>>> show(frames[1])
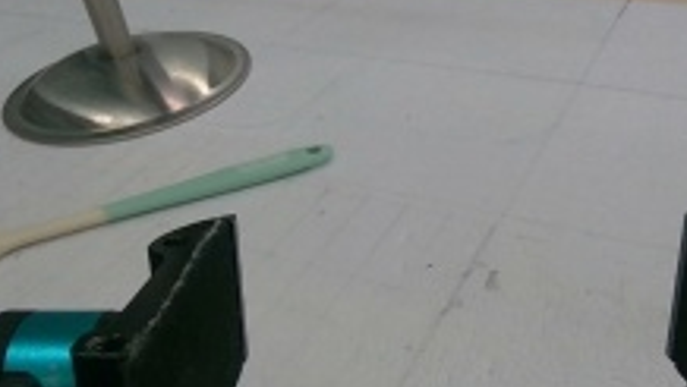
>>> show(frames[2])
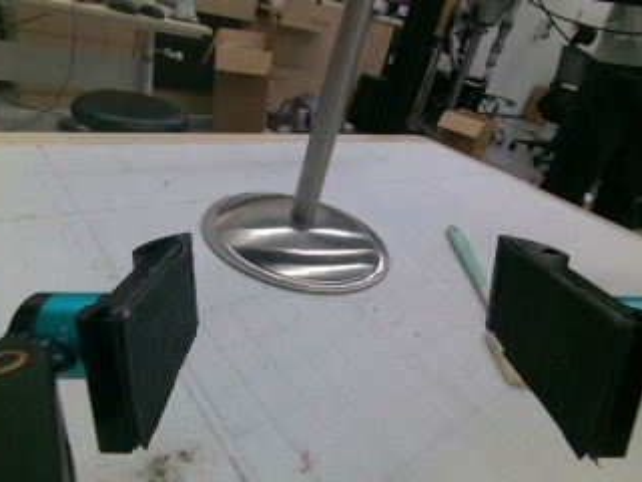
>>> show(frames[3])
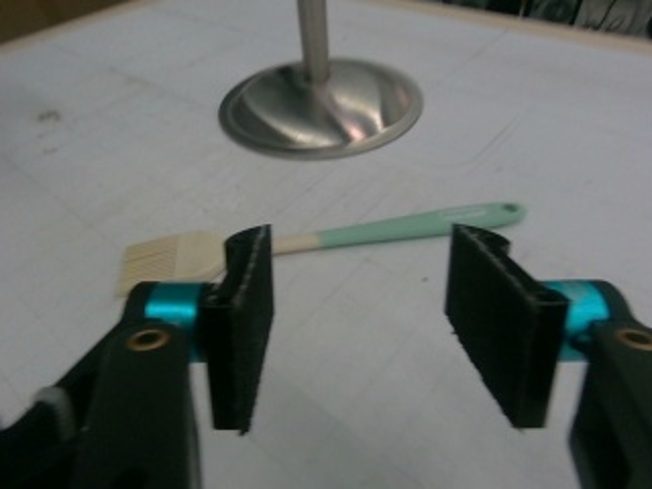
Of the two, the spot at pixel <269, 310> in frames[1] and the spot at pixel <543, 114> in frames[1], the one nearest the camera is the spot at pixel <269, 310> in frames[1].
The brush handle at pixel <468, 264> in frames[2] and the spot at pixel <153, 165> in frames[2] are twenty-nine centimetres apart.
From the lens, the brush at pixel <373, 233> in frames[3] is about twenty-two centimetres away.
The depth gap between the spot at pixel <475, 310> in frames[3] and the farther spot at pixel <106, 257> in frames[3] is thirteen centimetres.
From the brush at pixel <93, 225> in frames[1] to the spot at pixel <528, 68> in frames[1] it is twenty-four centimetres.
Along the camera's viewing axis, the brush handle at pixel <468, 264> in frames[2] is thirty-seven centimetres out.
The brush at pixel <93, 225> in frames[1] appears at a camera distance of thirty-one centimetres.
